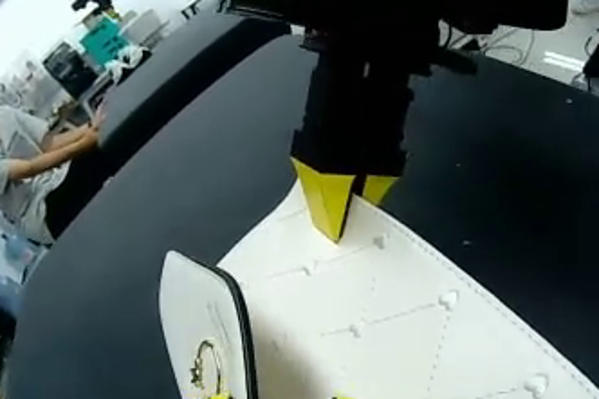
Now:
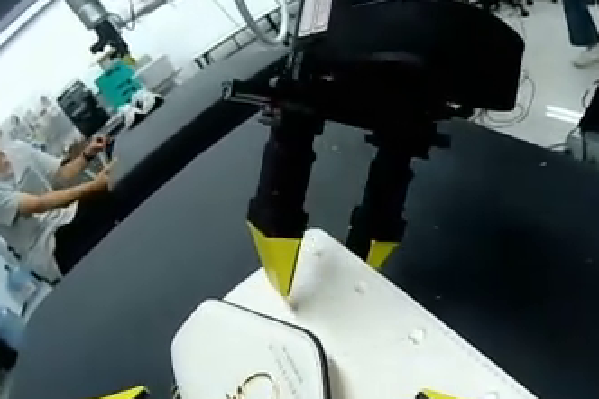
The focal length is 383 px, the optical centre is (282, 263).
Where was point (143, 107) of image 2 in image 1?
[130, 61]
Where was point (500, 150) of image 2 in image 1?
[521, 84]
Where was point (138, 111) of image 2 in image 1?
[125, 66]
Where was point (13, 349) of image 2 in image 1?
[13, 317]
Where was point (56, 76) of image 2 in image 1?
[40, 39]
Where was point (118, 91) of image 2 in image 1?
[104, 49]
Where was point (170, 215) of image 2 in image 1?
[163, 165]
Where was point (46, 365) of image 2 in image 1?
[42, 334]
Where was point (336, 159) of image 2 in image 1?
hidden
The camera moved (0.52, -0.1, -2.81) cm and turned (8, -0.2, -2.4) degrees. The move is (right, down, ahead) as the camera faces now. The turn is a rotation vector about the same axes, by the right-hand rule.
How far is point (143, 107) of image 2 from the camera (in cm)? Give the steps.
Same point in image 1: (130, 61)
Lens distortion: too large to triangulate
Depth by eye ≈ 181.2 cm
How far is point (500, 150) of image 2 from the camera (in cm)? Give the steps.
Same point in image 1: (521, 84)
Lens distortion: too large to triangulate
Depth by eye ≈ 27.2 cm
